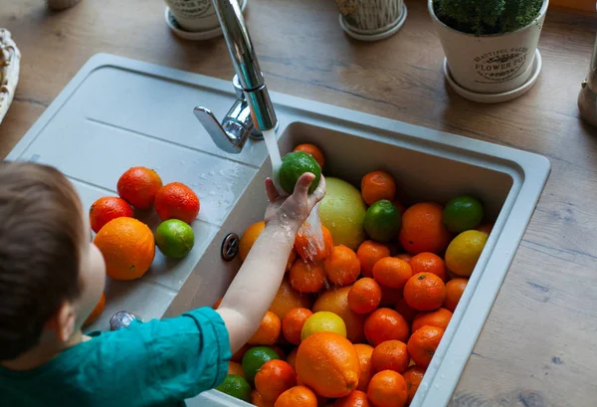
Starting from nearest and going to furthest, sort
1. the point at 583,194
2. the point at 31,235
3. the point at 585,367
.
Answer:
the point at 31,235 < the point at 585,367 < the point at 583,194

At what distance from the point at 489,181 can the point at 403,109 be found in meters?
0.21

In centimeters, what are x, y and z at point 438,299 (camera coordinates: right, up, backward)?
(22, -15, -102)

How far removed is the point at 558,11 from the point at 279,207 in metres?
0.73

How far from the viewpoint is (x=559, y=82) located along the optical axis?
1.16 m

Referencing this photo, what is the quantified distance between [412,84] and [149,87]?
0.54m

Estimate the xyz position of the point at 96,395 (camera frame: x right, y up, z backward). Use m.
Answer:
(-0.21, -0.20, -0.68)

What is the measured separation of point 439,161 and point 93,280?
26.0 inches

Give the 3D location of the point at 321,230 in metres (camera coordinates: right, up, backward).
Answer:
(0.04, -0.05, -1.13)

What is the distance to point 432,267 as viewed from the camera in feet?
3.57

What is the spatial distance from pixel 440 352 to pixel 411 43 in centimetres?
67

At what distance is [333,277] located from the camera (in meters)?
1.15

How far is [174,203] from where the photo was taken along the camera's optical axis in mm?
1088

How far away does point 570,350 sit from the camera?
848 mm

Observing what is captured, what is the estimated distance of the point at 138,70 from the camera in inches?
54.9

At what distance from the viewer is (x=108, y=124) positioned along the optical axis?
1317 millimetres

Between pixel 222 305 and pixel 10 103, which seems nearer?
pixel 222 305

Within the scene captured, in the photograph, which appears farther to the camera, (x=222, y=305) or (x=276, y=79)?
(x=276, y=79)

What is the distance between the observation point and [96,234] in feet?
3.72

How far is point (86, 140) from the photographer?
1301 mm

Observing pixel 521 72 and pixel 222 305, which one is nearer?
pixel 222 305

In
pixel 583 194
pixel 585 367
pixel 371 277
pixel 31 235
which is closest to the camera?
pixel 31 235

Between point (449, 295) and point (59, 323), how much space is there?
62cm
